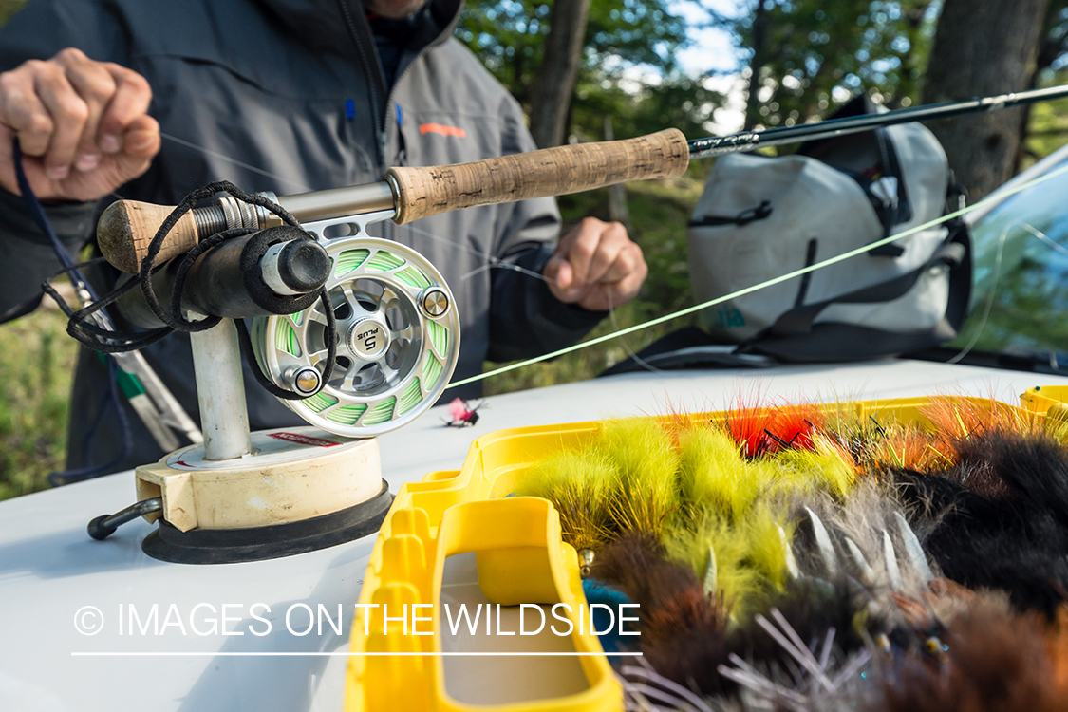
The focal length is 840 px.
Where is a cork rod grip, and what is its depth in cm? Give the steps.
Location: (536, 173)
Endpoints: (398, 196), (688, 149)
Span in pixels = √((688 - 398)² + (196 - 149)²) = 294 px
True span ≈ 17.9 cm
Distance = focal length · true span / span in pixels = 840 · 17.9 / 294 = 51.1 cm
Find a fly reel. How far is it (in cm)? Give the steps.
Location: (367, 340)
Endpoints: (292, 410), (436, 271)
Span in pixels = √((436 - 292)² + (410 - 271)²) = 200 px
True span ≈ 10.6 cm
Distance = focal length · true span / span in pixels = 840 · 10.6 / 200 = 44.5 cm
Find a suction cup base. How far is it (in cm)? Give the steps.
Location: (267, 536)
Endpoints: (145, 553), (384, 516)
Span in pixels = √((384 - 145)² + (553 - 516)²) = 242 px
True span ≈ 11.8 cm
Distance = focal length · true span / span in pixels = 840 · 11.8 / 242 = 41.0 cm
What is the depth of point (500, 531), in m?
0.333
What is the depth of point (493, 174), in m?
0.499
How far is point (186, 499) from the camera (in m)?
0.407
